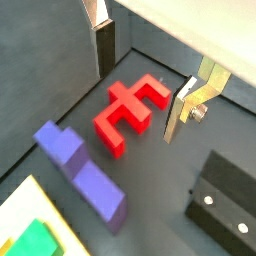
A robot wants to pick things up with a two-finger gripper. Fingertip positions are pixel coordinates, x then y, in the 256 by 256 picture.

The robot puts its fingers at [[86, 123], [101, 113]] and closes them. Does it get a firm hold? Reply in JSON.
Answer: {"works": false, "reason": "misses"}

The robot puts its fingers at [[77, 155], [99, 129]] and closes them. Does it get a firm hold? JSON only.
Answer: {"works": false, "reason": "finger_hits_object"}

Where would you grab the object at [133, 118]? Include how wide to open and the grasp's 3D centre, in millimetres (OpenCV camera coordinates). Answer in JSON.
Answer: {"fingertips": [[101, 157], [122, 131]], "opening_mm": 59, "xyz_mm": [-24, 21, 302]}

